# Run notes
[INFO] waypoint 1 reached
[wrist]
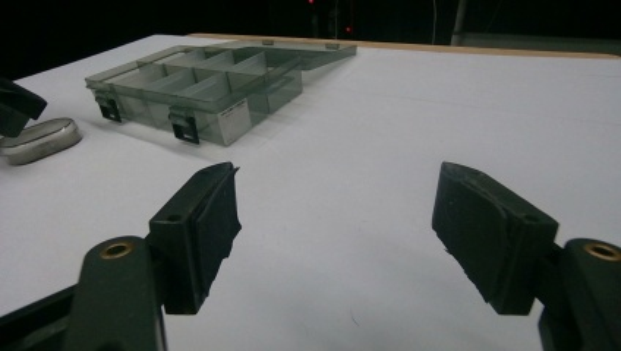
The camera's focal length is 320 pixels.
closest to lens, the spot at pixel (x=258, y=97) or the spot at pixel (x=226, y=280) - The spot at pixel (x=226, y=280).
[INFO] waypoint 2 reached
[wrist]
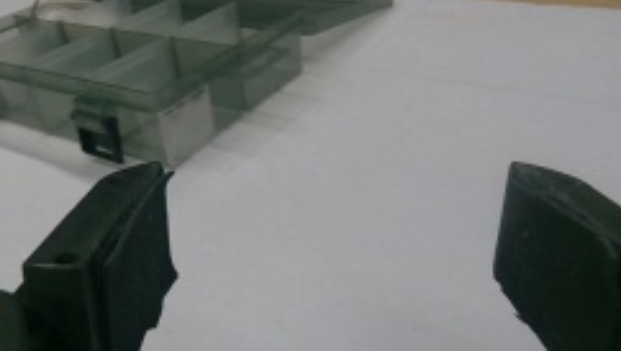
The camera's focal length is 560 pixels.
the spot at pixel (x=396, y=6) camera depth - 446 mm.
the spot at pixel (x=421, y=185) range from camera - 245 mm.
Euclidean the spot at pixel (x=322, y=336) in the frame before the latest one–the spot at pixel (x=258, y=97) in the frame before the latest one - 209 mm.
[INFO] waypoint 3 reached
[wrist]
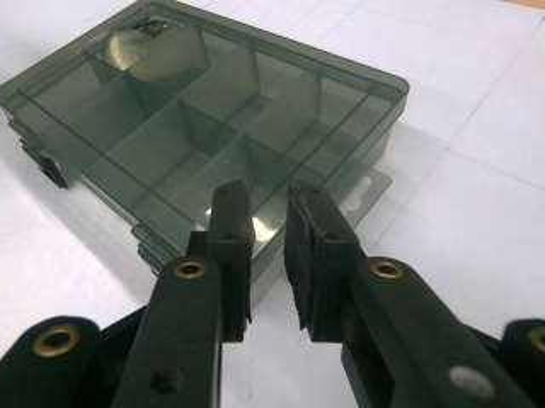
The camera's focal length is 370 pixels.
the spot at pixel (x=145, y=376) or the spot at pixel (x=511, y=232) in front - The spot at pixel (x=145, y=376).
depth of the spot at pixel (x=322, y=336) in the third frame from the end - 135 mm.
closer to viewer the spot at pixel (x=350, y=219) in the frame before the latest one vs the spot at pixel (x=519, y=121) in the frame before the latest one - The spot at pixel (x=350, y=219) in the frame before the latest one.
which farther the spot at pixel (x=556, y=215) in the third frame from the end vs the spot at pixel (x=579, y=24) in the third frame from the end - The spot at pixel (x=579, y=24) in the third frame from the end.
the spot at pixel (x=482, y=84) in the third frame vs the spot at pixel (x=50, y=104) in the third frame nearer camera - The spot at pixel (x=50, y=104) in the third frame.
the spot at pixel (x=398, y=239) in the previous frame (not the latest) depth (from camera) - 216 mm.
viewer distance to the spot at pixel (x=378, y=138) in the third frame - 179 mm.
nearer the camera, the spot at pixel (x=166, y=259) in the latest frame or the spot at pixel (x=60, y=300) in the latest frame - The spot at pixel (x=166, y=259) in the latest frame.
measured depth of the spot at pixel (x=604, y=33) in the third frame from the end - 1228 mm.
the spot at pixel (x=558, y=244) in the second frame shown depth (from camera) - 85 mm.
